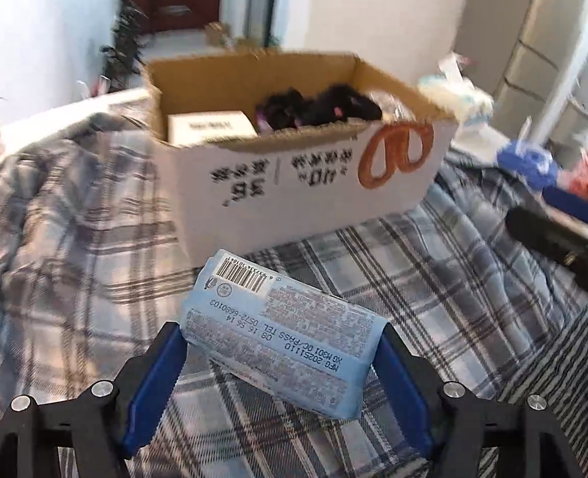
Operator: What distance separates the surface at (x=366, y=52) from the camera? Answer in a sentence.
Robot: Its depth is about 54.9 inches.
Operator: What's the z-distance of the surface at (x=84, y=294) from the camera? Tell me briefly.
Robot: Estimated at 6.0 inches.
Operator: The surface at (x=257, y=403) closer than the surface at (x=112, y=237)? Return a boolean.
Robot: true
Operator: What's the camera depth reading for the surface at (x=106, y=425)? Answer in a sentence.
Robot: I'd say 2.1 inches.
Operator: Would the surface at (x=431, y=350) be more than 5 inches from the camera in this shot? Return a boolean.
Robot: true
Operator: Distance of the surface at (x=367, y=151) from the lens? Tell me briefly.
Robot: Around 7.2 inches.
